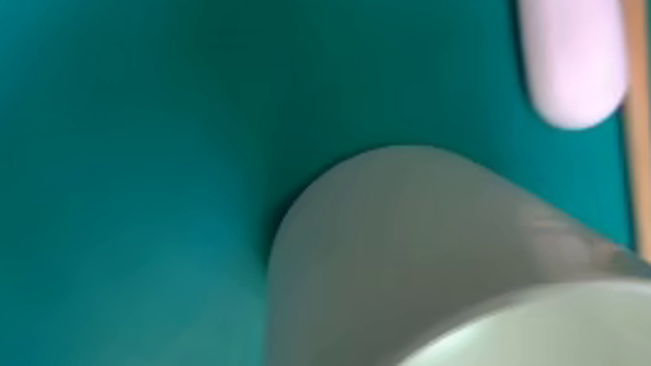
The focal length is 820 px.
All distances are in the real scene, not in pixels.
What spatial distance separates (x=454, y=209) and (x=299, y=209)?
4.6 cm

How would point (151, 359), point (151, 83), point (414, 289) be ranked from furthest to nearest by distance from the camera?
point (151, 359)
point (151, 83)
point (414, 289)

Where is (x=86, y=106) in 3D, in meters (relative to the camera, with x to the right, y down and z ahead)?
(-0.048, -0.016, 0.165)

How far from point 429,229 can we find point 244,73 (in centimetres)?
6.0

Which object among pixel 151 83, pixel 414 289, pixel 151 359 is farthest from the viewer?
pixel 151 359

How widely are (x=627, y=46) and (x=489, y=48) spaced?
30mm

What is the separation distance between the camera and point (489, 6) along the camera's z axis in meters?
0.17

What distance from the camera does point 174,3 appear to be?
0.527ft

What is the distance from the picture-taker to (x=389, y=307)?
10.8 cm

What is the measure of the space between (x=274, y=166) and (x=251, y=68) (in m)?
0.02

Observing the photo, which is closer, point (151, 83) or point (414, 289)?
point (414, 289)

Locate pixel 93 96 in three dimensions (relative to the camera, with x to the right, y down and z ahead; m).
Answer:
(-0.046, -0.017, 0.165)

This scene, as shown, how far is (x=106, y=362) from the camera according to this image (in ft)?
0.61

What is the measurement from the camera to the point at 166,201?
0.572ft

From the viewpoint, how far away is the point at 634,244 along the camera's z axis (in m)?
0.19

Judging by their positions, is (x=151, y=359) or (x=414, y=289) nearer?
(x=414, y=289)

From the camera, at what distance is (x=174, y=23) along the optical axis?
16.2 centimetres

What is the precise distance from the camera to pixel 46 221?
17.2 cm

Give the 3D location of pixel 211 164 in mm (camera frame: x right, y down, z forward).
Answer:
(-24, -4, 173)

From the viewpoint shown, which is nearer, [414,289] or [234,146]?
[414,289]

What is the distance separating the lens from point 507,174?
0.601ft

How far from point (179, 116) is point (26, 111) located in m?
0.03
